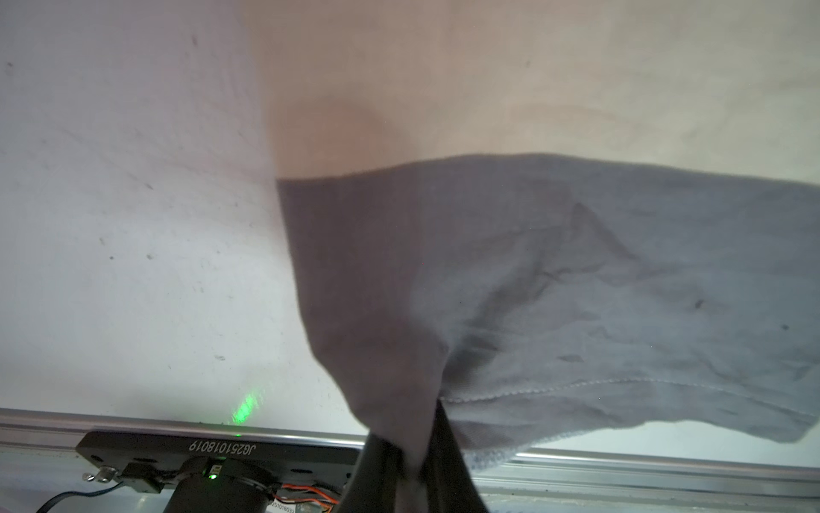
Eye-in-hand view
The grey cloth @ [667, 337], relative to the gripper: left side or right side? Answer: Easy: right.
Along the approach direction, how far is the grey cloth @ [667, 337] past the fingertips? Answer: Around 15 millimeters to go.
